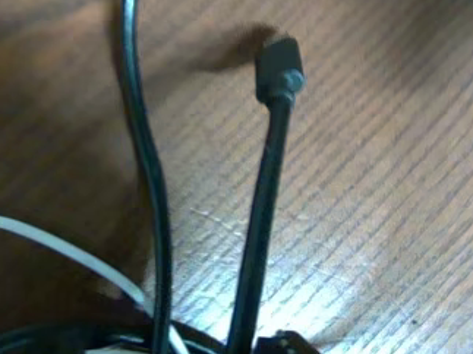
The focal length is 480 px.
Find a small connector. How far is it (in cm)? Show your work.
Location: (278, 68)
Endpoints: (255, 71), (302, 68)
Size in pixels = sqrt((302 - 255)^2 + (71 - 68)^2) = 47 px
Real size ≈ 1.1 cm
Depth = focal length * real size / size in pixels = 480 * 1.1 / 47 = 11.2 cm
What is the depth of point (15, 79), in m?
0.123
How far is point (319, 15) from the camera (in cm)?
13.8
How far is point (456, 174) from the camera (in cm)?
14.8
